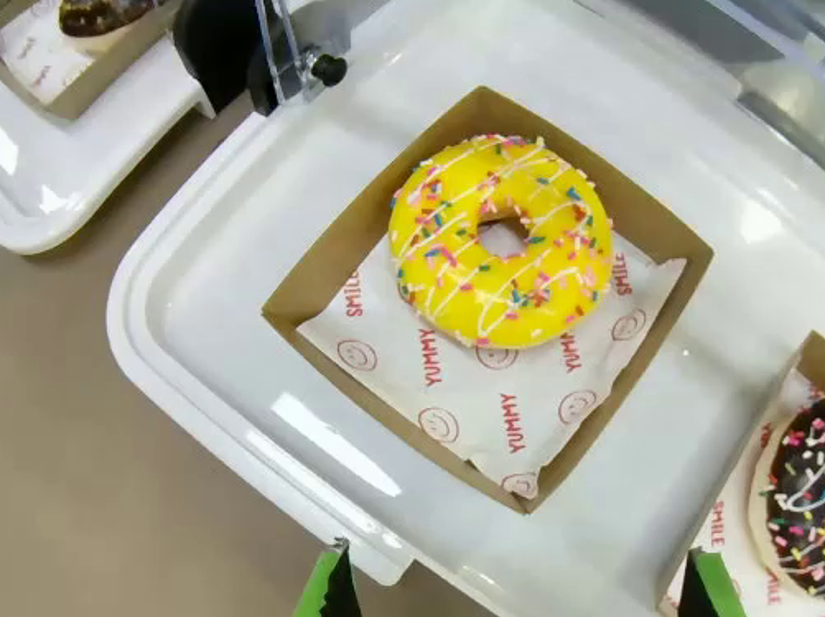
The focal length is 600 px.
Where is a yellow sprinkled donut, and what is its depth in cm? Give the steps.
Position in the image: (517, 300)
Endpoints: (391, 241), (610, 241)
Span in pixels = 610 − 391 = 219 px
Physical span ≈ 8.9 cm
Depth = focal length × physical span ÷ span in pixels = 600 × 8.9 ÷ 219 = 24.4 cm
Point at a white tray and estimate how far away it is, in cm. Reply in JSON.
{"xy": [570, 571], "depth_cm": 24.1}
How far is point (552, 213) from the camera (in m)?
0.24
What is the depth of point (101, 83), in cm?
24.5
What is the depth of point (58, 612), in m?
0.22
